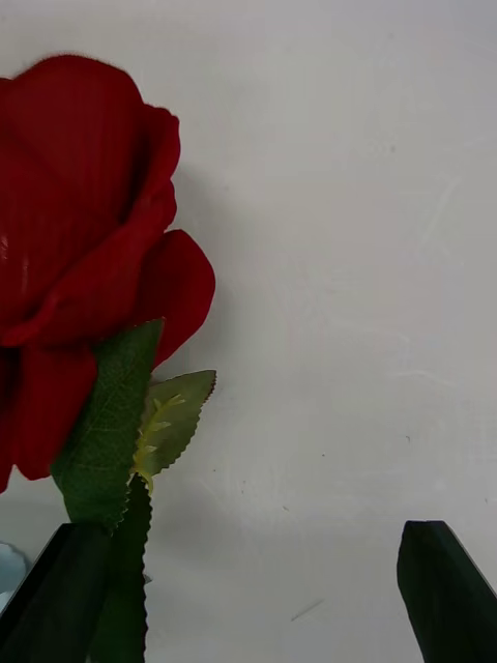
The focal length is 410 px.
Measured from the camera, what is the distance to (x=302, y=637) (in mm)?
173

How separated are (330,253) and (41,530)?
5.76 inches

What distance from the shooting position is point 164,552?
157mm

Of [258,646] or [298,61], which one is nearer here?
[298,61]

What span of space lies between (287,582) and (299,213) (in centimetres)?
14.7

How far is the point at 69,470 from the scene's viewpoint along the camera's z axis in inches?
3.43

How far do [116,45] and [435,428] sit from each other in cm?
17.8

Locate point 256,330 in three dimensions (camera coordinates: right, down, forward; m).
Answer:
(0.005, -0.001, 0.147)

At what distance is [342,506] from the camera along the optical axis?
0.164 m

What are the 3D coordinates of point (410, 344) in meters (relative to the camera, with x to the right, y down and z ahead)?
(0.064, 0.004, 0.156)

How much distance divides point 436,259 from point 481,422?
0.071m

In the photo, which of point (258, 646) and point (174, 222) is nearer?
point (174, 222)

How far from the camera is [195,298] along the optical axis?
132 mm

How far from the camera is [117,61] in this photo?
126 mm

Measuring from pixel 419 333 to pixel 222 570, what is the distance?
122 mm

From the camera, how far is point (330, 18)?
0.132 metres

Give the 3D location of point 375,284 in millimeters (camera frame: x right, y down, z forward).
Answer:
(49, -18, 150)

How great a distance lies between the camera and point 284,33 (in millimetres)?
131

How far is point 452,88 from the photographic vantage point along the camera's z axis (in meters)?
0.141

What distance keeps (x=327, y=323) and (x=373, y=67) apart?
8.9 centimetres
